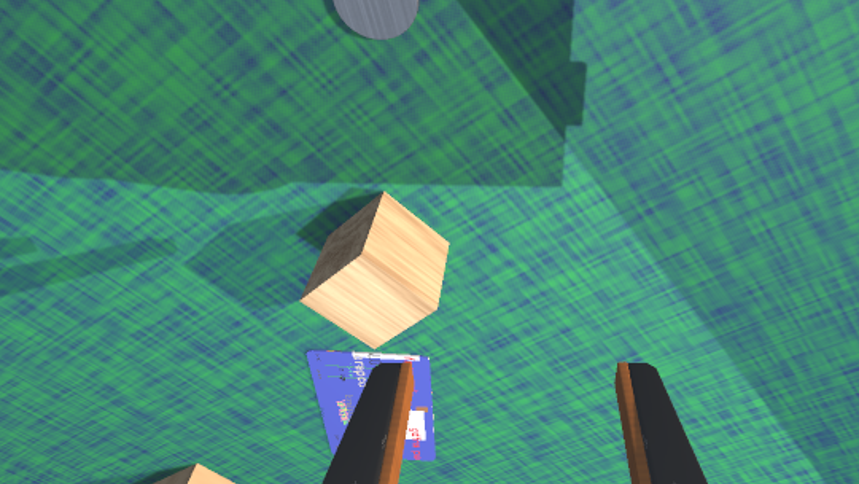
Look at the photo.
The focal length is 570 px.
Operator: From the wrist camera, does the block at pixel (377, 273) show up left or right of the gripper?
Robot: Left
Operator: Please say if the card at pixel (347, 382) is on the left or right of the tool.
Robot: Left
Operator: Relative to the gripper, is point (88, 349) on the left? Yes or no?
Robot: Yes
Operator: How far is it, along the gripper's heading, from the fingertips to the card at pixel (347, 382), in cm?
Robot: 8.8 cm
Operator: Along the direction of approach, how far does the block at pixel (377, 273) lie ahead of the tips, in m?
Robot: 0.053 m
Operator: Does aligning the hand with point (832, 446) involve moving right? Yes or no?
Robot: Yes
